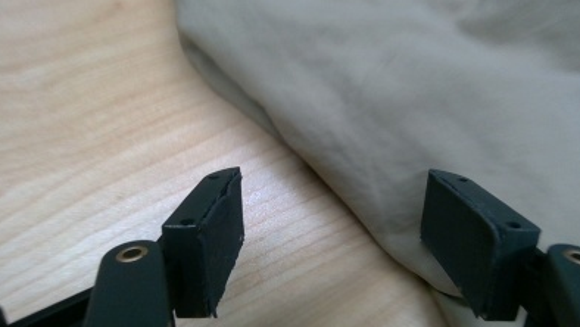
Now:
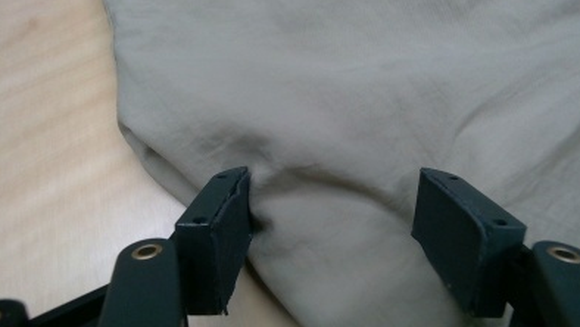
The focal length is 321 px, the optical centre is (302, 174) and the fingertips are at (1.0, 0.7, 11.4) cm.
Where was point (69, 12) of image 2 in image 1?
out of view
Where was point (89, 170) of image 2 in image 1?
[175, 136]
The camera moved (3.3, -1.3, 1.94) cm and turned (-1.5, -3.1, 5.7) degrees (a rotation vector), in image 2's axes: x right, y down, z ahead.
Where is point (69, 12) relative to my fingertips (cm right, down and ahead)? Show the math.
Same point in image 1: out of view, so can't triangulate
Depth by eye ≈ 16.1 cm
Right of the camera = (x - centre x) × depth / focal length = (69 - 302) × 16.1 / 321 = -11.7 cm
Down from the camera = (y - centre y) × depth / focal length = (12 - 174) × 16.1 / 321 = -8.1 cm
From the fingertips = (right, down, depth) - fingertips = (-11.7, -8.1, 16.1) - (1.0, 0.7, 11.4) = (-12.7, -8.8, 4.7) cm
Between the fingers? no
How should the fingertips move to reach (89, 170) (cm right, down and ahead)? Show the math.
Same point in image 1: (175, 136)
Lens distortion: small
Corrected for the turn = (175, 136) rotated by (1.5, 3.1, -5.7) degrees = (191, 140)
Parallax in x = 191 - 89 = 102 px
Pixels from centre = 191 - 302 = -111 px
Depth = (focal length × move right - pixels from centre × move ahead) / parallax = (321 × 3.3 - (-111) × 1.94) / 102 = (1059.3 - (-215.34)) / 102 = 1274.64 / 102 = 12.5 cm
Right of the camera = (x - centre x) × depth / focal length = (89 - 302) × 12.5 / 321 = -8.3 cm
Down from the camera = (y - centre y) × depth / focal length = (170 - 174) × 12.5 / 321 = -0.2 cm
From the fingertips = (right, down, depth) - fingertips = (-8.3, -0.2, 12.5) - (1.0, 0.7, 11.4) = (-9.3, -0.9, 1.1) cm
Between the fingers? no
